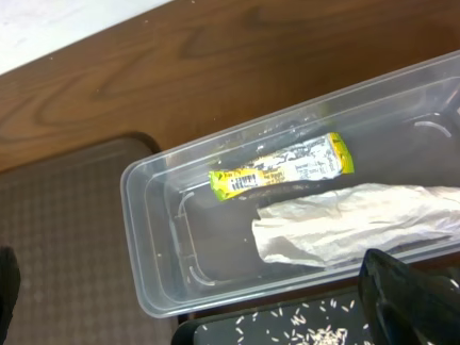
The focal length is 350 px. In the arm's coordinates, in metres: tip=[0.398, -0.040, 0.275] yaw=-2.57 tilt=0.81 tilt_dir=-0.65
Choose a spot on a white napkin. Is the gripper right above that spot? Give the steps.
White napkin: pixel (316, 231)
Spot straight below the gripper: (280, 270)
Gap right in the picture ≈ 0.037 m
Gap up in the picture ≈ 0.036 m
Picture right, in the arm's axes = (cos(yaw), sin(yaw)) = (cos(-2.57), sin(-2.57)) = (-0.841, -0.541)
Picture up, in the arm's axes = (-sin(yaw), cos(yaw)) = (0.541, -0.841)
Move = gap right × picture right + gap up × picture up = 0.037 × (-0.841, -0.541) + 0.036 × (0.541, -0.841) = (-0.012, -0.050) m
Target = tip + move = (0.398, -0.040) + (-0.012, -0.050) = (0.386, -0.090) m
Length of the move = √((-0.012)² + (-0.050)²) = 0.051 m
Lined up (within 0.02 m)? 0.051 ≥ 0.02, so no
